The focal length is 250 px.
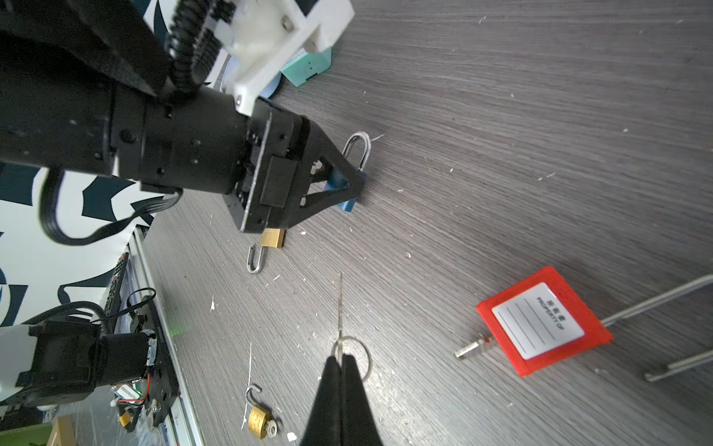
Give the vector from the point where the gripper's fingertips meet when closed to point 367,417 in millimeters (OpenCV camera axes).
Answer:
(8, -5, -31)

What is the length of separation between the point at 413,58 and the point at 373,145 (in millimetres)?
85

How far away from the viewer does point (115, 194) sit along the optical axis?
1.764 ft

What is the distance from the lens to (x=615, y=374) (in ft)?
0.42

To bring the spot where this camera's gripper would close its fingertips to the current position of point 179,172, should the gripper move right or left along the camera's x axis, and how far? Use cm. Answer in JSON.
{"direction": "left", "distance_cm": 8.4}

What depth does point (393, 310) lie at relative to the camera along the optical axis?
199 millimetres

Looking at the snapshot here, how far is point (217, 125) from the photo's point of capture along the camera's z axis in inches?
5.33

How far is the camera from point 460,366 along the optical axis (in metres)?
0.17

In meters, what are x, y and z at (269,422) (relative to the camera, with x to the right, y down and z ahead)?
(-0.069, 0.177, 0.240)

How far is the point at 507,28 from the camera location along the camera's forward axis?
0.20m

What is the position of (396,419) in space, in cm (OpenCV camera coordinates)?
(4.0, 13.0, 18.0)

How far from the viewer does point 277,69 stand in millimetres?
135

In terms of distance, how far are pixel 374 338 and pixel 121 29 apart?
21.7 centimetres

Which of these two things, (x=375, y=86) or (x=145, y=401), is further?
(x=145, y=401)

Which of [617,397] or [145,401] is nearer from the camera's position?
[617,397]

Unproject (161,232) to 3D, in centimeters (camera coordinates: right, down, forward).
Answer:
(-35.6, 1.3, 49.7)

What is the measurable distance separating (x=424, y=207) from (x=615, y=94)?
126 mm

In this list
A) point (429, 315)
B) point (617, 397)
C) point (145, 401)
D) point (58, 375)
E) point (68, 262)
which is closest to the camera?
point (617, 397)

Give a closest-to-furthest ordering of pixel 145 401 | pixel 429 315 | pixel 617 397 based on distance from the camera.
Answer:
pixel 617 397, pixel 429 315, pixel 145 401

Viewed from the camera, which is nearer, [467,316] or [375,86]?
[467,316]

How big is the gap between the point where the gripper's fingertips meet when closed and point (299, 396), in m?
0.17

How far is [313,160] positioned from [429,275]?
0.383 feet

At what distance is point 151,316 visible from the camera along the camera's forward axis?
0.42 meters

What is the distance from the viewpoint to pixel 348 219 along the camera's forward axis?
0.24 metres

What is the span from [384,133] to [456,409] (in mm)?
212

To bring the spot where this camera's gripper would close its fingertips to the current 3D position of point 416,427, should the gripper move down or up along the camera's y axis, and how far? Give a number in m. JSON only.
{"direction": "down", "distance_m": 0.080}

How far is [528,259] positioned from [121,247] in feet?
2.51
